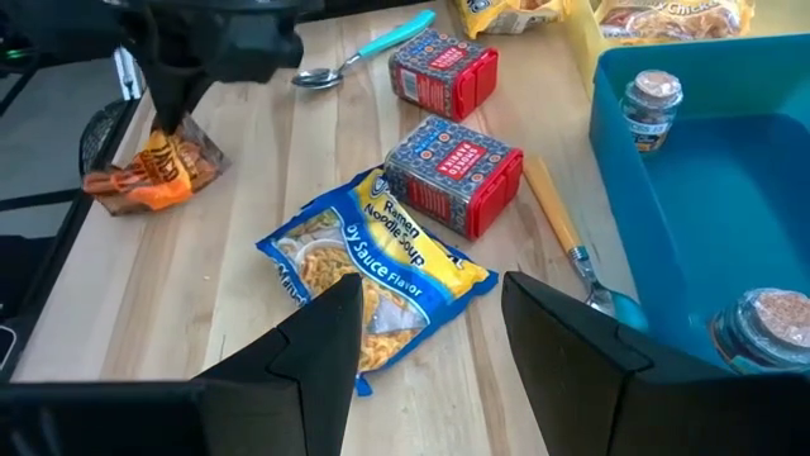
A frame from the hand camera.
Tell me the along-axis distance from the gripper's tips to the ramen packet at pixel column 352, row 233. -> 6.7 inches forward.
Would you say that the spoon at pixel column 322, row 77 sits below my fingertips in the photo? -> No.
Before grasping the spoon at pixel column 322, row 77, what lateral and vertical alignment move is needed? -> Go 3.8 inches left and 1.9 inches up.
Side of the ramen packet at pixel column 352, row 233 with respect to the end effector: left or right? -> For the ramen packet at pixel column 352, row 233, it's left.
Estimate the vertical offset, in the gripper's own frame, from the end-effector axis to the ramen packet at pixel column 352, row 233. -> Move 1.9 inches down.
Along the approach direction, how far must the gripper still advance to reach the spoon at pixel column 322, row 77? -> 14.3 inches.
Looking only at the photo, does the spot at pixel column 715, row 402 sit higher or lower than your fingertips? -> The spot at pixel column 715, row 402 is lower in the photo.
